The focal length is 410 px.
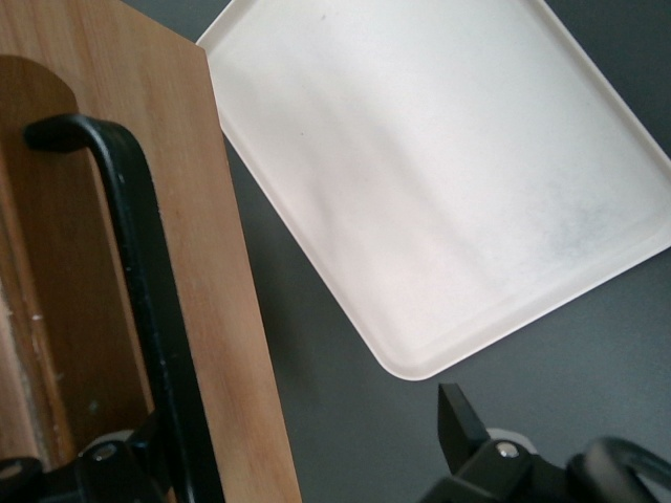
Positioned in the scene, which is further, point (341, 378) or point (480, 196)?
point (341, 378)

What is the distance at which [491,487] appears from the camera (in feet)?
0.272

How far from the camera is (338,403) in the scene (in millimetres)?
404

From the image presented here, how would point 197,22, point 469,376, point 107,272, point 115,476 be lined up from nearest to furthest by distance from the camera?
point 115,476 → point 107,272 → point 469,376 → point 197,22

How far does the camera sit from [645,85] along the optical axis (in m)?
0.283

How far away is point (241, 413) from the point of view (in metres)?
0.194

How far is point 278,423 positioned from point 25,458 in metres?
0.138

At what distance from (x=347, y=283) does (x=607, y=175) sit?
22.5 cm

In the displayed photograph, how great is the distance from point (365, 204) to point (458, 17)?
16.6cm

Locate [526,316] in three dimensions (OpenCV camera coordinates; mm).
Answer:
(153, 53, 330)

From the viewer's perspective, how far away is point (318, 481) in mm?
426

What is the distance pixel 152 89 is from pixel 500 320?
29.9cm

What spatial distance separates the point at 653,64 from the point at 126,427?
0.377 meters

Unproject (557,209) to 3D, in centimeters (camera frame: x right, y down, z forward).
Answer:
(16.9, -3.3, 31.2)

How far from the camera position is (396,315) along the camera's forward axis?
36.7cm

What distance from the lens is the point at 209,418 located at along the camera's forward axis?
0.564 feet

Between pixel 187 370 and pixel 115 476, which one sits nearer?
pixel 115 476

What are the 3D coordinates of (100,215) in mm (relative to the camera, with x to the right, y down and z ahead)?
(-87, -13, 145)

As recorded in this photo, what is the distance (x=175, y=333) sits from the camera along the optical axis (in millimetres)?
123

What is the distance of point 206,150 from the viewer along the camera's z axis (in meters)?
0.217

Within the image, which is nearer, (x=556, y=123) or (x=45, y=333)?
(x=45, y=333)

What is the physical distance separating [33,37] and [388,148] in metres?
0.258

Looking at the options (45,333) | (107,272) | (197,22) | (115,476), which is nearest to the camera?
(115,476)
